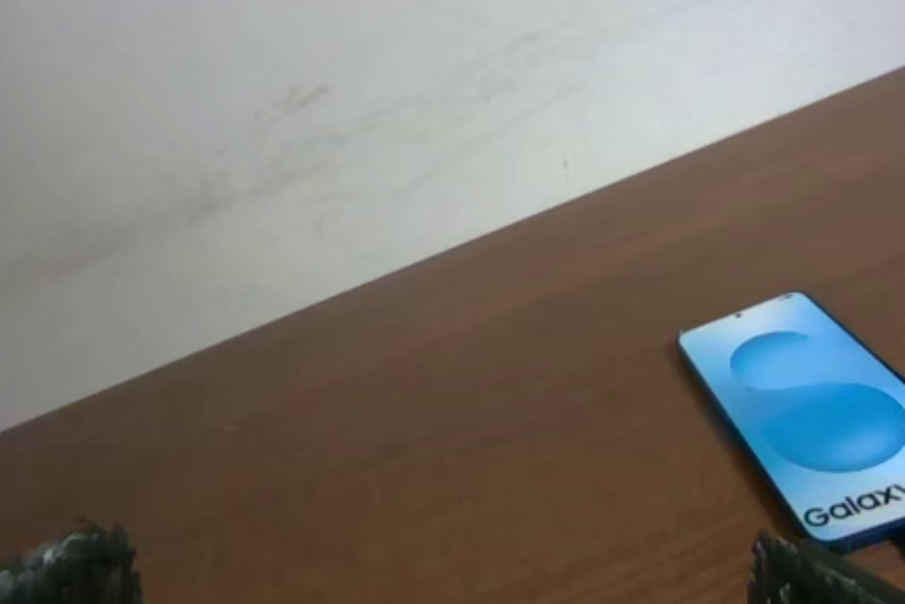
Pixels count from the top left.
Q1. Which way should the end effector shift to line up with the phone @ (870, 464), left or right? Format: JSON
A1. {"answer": "right"}

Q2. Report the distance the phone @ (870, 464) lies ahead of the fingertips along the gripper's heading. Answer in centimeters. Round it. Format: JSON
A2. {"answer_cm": 15}

